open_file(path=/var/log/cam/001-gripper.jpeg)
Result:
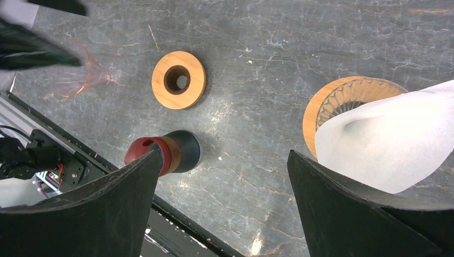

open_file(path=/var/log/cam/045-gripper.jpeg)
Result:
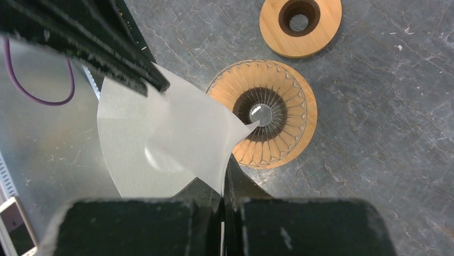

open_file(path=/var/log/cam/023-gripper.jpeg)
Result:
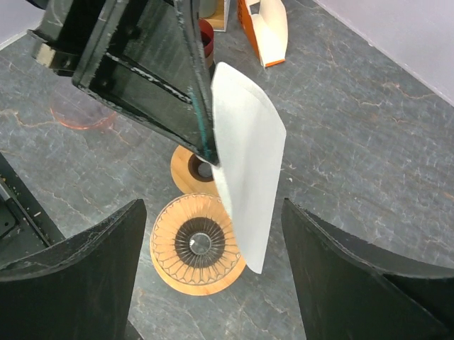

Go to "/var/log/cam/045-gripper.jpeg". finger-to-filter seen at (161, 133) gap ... 4 cm
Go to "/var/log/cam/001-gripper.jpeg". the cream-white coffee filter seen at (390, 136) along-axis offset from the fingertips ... 3 cm
